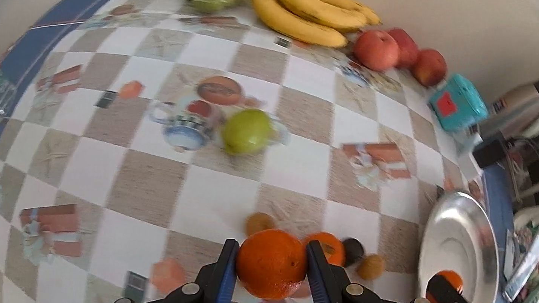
(1) Would a finger opening of 9.9 centimetres be too small for the green fruit near (247, 131)? Answer yes or no.
Solution: No.
(2) left or right: which way does the small orange near (452, 277) go to reach the green fruit near (247, 131)?
Solution: Left.
(3) To head to the green fruit near (247, 131), should the small orange near (452, 277) move down or up in the image?
Solution: Up.
